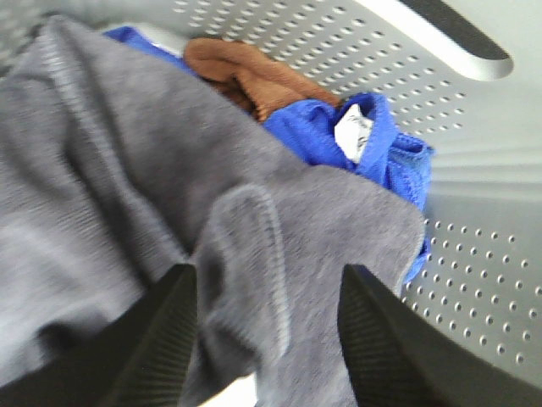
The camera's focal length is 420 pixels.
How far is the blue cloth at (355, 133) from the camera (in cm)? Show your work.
True span ≈ 9.7 cm
Edges: (289, 106), (430, 164)
Span in the image = sqrt((430 - 289)^2 + (164 - 106)^2) = 152 px
Depth = focal length * true span / span in the image = 420 * 9.7 / 152 = 26.8 cm
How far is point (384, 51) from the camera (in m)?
0.200
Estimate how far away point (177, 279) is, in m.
0.103
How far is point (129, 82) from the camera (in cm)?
19.1
